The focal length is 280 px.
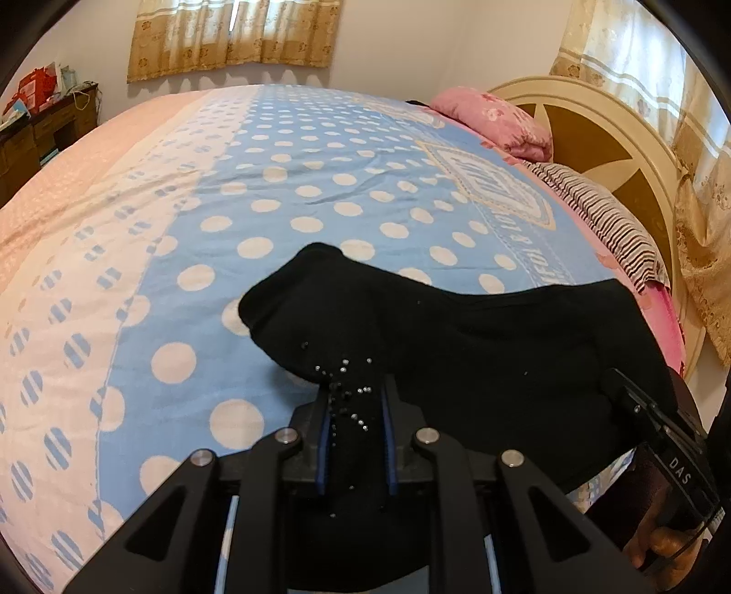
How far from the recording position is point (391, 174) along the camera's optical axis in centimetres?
38.1

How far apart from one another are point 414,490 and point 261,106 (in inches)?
33.63

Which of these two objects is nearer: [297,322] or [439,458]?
[439,458]

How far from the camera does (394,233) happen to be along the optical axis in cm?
28.1

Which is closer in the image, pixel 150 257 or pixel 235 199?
pixel 150 257

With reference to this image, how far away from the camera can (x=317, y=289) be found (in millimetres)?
117

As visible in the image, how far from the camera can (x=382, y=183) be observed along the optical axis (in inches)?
13.92

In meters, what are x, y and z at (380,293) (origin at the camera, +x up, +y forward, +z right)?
(0.008, 0.122, 0.010)

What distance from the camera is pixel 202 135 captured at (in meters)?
0.392

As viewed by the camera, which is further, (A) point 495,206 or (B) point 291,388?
(A) point 495,206

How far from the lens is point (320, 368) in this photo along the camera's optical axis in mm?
100

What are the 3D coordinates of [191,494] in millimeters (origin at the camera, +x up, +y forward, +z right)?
(-45, 49, -41)

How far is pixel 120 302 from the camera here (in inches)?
6.30

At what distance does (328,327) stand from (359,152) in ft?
1.361

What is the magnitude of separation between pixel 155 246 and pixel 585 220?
1.002 meters

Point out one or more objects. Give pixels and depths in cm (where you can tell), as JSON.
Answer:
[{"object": "blue polka-dot cover", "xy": [319, 182], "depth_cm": 32.2}, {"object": "black pants", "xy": [480, 347]}]

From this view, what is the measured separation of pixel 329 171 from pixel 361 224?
0.131m

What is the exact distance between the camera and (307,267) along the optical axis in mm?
126
